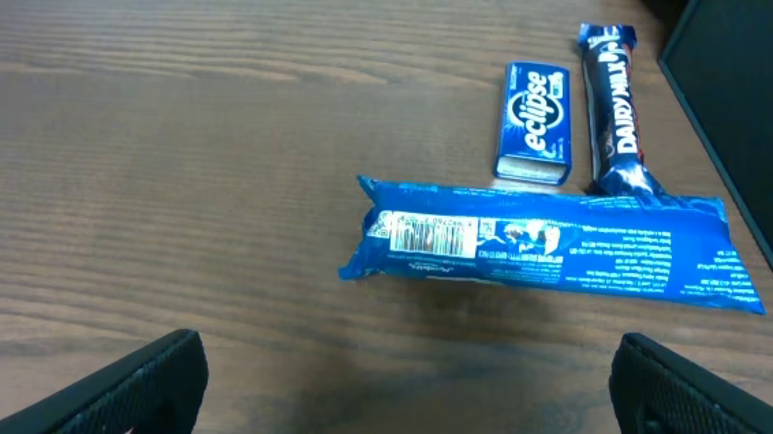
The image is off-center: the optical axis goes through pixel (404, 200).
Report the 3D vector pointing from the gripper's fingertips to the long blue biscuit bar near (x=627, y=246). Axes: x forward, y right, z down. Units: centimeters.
[8.9, 9.4, -1.4]

